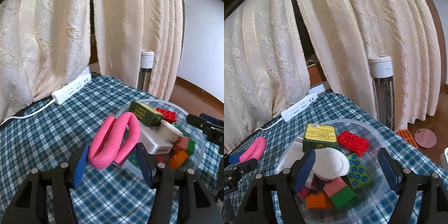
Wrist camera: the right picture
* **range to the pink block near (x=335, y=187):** 13 centimeters
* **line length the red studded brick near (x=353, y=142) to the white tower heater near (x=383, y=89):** 41 centimeters
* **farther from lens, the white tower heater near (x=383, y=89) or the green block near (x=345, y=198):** the white tower heater
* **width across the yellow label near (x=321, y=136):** 6 centimeters
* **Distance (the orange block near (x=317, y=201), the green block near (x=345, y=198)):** 4 centimeters
